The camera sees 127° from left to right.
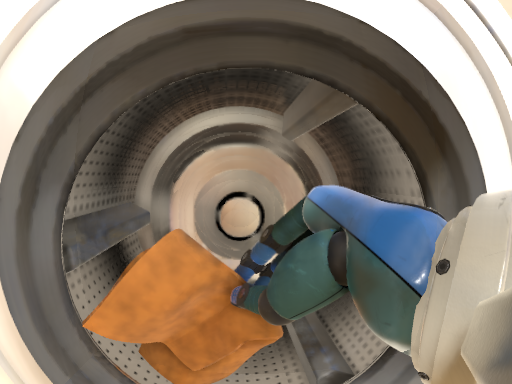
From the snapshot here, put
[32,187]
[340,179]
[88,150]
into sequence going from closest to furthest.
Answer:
[32,187], [88,150], [340,179]

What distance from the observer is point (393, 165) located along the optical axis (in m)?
0.29

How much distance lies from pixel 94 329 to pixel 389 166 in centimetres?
38.5

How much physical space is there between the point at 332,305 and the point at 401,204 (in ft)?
1.29

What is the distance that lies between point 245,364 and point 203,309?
0.26m

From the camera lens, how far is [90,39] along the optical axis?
72 millimetres

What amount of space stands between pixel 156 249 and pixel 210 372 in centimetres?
14.7

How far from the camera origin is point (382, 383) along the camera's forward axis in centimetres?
14.5

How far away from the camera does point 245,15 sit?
3.54 inches

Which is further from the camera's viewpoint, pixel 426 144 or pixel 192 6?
pixel 426 144

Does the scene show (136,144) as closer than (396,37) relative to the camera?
No

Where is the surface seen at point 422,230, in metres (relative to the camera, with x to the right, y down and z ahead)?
(0.047, 0.011, 0.054)

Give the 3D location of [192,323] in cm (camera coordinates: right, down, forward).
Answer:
(-5.3, 11.0, 16.8)

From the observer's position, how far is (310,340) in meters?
0.30

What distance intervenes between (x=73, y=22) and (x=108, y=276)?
35.6cm

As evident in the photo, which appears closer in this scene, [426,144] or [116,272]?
[426,144]

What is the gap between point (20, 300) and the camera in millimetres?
83

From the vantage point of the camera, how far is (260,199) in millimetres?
490

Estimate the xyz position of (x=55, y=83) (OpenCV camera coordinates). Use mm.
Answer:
(-99, -53, 75)

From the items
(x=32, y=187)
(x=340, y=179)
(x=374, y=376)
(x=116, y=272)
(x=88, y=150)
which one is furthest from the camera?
(x=340, y=179)

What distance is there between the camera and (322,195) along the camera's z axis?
115 millimetres

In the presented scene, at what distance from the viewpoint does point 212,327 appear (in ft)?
0.54

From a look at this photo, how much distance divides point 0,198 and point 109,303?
95 mm
